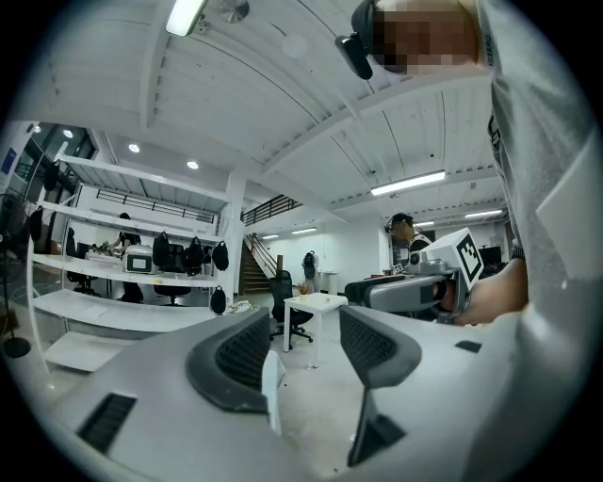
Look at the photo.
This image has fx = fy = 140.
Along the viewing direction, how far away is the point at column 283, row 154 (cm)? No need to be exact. 189 centimetres
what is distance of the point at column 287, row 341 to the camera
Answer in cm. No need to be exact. 169 centimetres
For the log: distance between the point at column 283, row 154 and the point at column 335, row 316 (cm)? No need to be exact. 348 centimetres
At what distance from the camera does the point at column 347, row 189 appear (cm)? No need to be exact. 296 centimetres
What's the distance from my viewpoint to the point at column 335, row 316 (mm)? 3083 millimetres
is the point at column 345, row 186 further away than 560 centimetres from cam no
